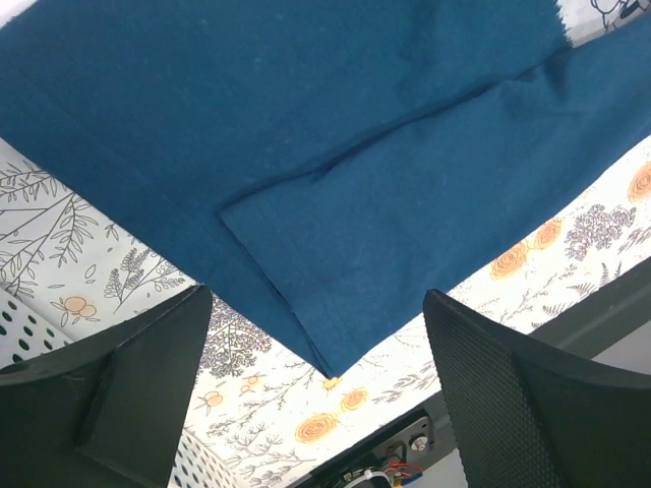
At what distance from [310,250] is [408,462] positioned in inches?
12.20

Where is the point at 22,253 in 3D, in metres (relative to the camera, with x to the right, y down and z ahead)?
(-0.143, 0.003, 0.191)

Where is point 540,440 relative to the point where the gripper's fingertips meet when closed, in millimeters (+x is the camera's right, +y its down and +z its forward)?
(41, 17, -79)

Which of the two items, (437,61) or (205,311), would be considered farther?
(437,61)

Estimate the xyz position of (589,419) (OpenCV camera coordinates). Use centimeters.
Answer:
(4.0, 2.5, 5.8)

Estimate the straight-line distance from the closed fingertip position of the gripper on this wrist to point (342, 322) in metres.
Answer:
0.139

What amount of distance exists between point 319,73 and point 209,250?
0.366 feet

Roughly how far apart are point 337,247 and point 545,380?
18.8 cm

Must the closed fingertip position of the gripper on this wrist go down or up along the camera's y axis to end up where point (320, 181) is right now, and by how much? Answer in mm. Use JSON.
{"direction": "up", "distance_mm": 56}

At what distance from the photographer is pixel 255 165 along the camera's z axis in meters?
0.210

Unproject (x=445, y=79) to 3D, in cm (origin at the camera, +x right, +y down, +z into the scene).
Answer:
(7.2, -9.4, 22.3)

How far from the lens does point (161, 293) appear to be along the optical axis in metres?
0.228

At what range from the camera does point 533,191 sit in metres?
0.292

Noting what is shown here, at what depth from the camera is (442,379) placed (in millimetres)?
125

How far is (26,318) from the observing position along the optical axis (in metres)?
0.187

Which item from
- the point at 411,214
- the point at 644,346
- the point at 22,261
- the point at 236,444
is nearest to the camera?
the point at 22,261

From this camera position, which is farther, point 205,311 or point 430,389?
point 430,389

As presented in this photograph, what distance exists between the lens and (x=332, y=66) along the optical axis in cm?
20.0

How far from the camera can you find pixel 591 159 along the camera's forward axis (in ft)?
0.972

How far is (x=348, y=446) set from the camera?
1.232 ft

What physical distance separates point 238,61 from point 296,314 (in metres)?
0.155

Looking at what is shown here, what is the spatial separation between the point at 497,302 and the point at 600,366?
0.959ft

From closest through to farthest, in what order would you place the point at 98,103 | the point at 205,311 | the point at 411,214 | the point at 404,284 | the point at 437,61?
the point at 205,311, the point at 98,103, the point at 437,61, the point at 411,214, the point at 404,284

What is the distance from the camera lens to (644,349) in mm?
519

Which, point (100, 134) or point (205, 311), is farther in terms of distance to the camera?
point (100, 134)

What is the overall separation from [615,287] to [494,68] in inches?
12.39

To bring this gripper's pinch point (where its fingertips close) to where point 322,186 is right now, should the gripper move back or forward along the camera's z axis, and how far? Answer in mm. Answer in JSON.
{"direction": "forward", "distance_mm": 80}
